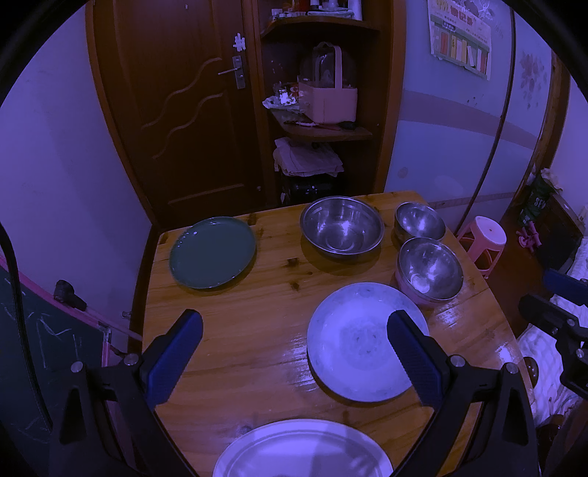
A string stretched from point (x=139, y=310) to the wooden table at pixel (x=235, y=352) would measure 105.3 cm.
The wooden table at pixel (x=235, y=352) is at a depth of 29.9 cm.
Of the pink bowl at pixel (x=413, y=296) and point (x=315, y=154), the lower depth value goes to the pink bowl at pixel (x=413, y=296).
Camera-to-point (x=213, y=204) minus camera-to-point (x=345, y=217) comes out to 100.8 cm.
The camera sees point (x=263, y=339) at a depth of 31.2 cm.
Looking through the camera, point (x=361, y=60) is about 56.0 cm away.
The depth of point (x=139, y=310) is 100.9 cm.
